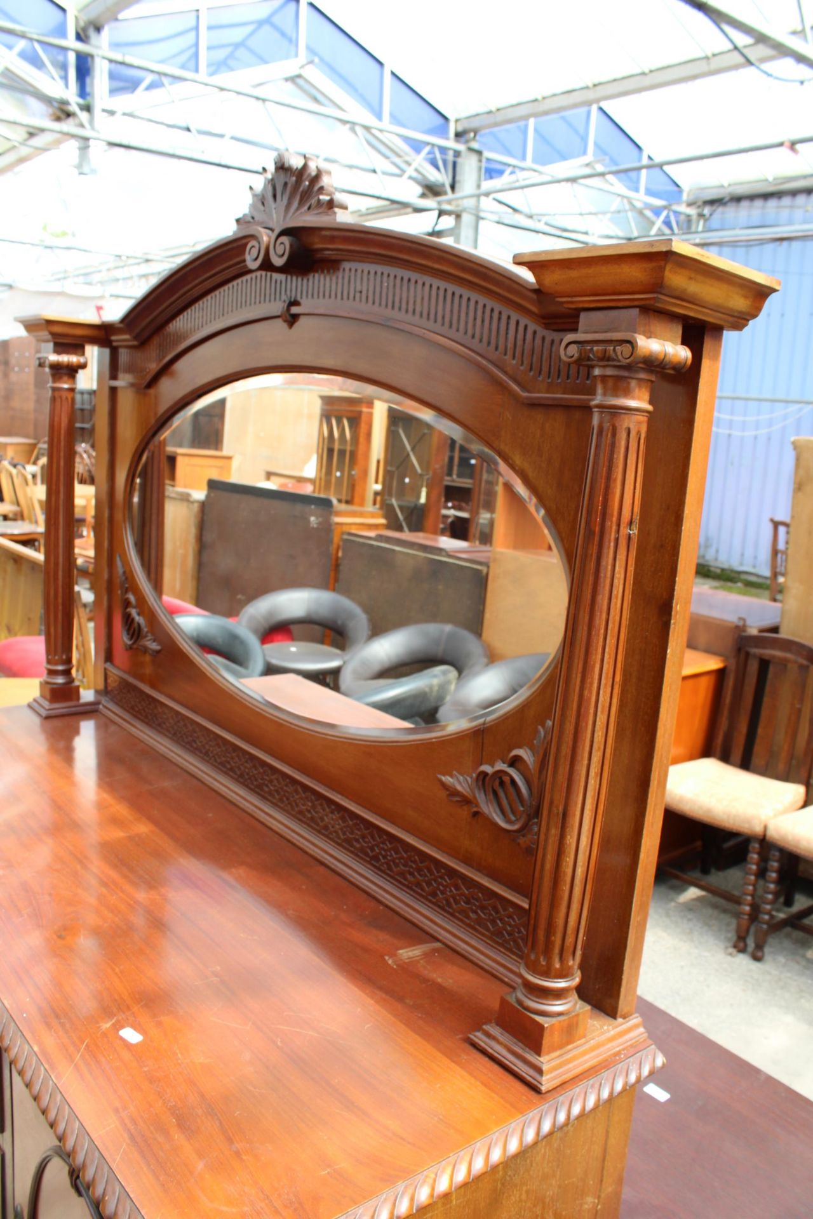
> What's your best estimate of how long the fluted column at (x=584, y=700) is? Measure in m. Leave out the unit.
0.69
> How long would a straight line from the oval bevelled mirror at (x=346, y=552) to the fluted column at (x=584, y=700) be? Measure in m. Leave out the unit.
0.62
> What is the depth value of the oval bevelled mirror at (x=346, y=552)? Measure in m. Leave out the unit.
1.78
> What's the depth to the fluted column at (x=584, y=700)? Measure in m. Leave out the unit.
1.23
